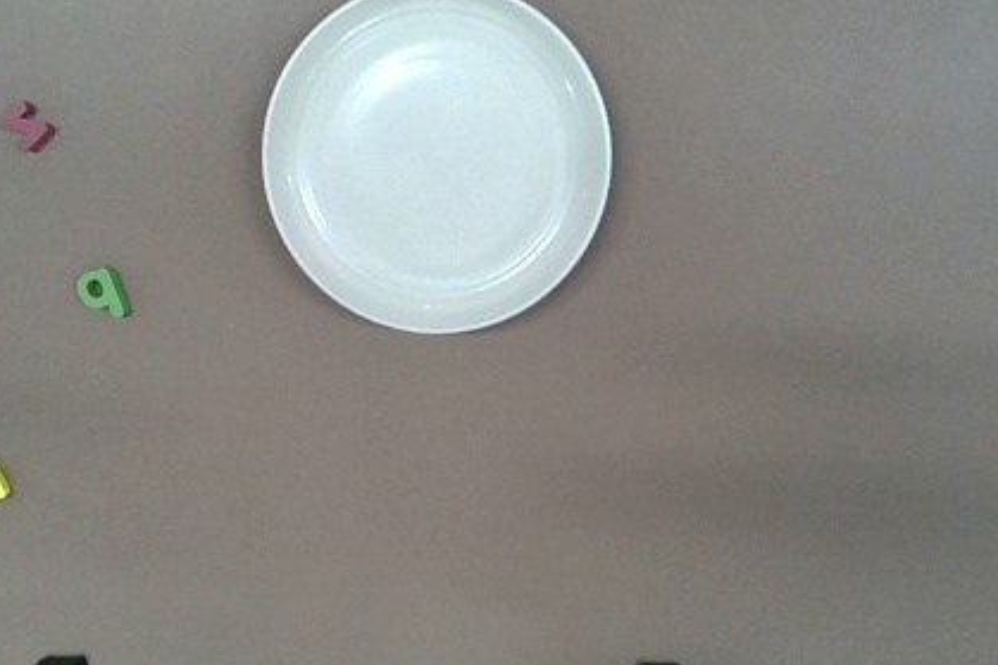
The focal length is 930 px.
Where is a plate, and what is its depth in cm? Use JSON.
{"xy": [434, 134], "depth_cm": 54.0}
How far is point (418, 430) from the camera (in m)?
0.594
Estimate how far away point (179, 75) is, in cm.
54.5
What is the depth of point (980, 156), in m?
0.529
